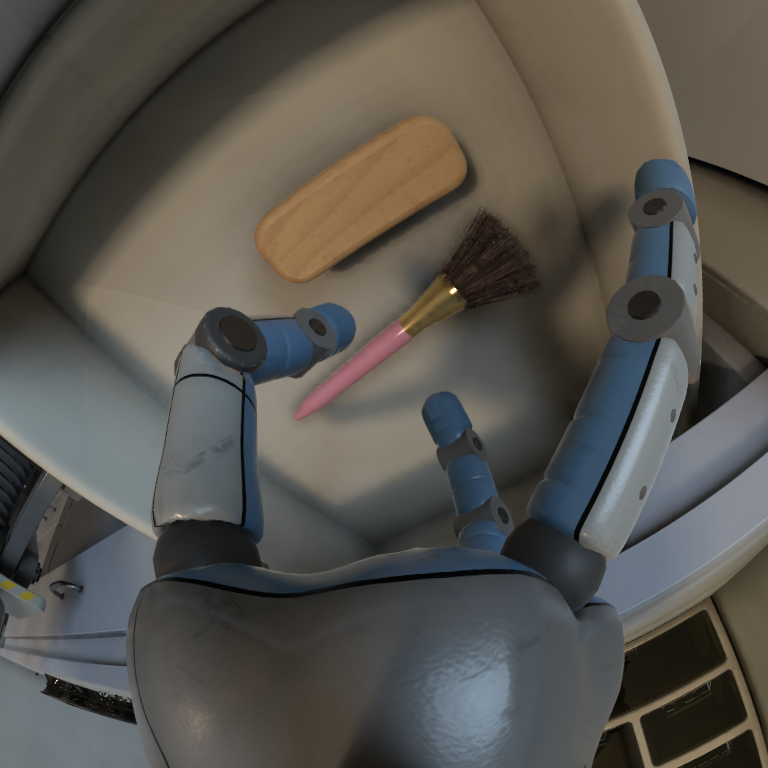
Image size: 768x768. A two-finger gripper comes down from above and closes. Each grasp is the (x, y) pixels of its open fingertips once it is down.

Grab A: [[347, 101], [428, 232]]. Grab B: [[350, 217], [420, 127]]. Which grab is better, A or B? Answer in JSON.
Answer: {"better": "A", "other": "too_narrow"}

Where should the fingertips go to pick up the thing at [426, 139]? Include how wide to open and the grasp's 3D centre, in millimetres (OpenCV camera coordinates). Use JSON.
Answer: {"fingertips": [[318, 141], [389, 237]], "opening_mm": 58, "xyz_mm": [-13, -89, 160]}

